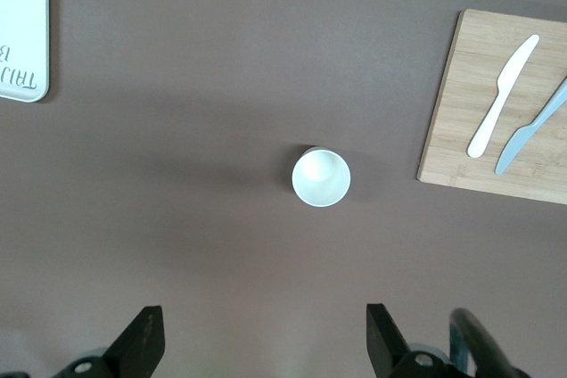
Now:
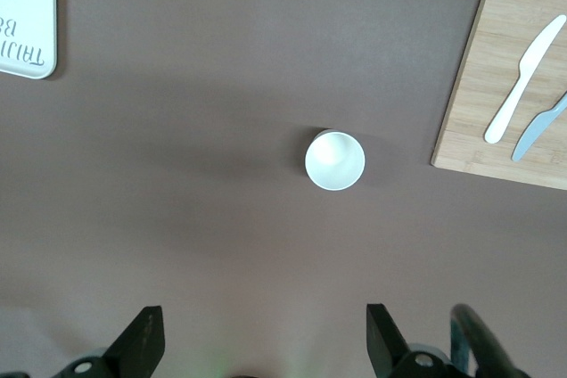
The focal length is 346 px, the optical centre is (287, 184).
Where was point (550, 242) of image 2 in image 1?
[537, 253]
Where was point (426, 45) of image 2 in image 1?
[408, 65]
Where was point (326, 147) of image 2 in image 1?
[313, 164]
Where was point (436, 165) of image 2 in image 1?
[422, 179]
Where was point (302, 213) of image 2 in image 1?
[292, 229]
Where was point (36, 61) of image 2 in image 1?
[29, 85]
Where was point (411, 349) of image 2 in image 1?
on the gripper
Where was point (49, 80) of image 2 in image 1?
[42, 103]
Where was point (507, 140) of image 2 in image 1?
[490, 154]
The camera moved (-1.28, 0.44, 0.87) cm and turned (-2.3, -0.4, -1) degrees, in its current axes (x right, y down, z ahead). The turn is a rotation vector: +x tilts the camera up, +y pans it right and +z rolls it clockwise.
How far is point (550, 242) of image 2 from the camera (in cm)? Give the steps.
Match in image 1: (537, 253)
Lens distortion: small
Without the rotation = (537, 253) rotated by (2.3, 0.4, 1) degrees = (538, 243)
Disparity in x = 538 - 550 = -12 px
Pixels from centre = 538 - 287 = 251 px
Depth = (focal length * move right - pixels from centre * move ahead) / disparity = (346 * (-1.28) - 251 * 0.87) / (-12) = (-442.88 - 218.37) / (-12) = -661.25 / (-12) = 55.1 cm
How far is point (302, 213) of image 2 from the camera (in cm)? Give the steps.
Match in image 1: (292, 229)
Lens distortion: small
Without the rotation = (292, 229) rotated by (2.3, 0.4, 1) degrees = (294, 215)
Disparity in x = 294 - 302 = -8 px, too small to triangulate
Depth ~ 55.4 cm
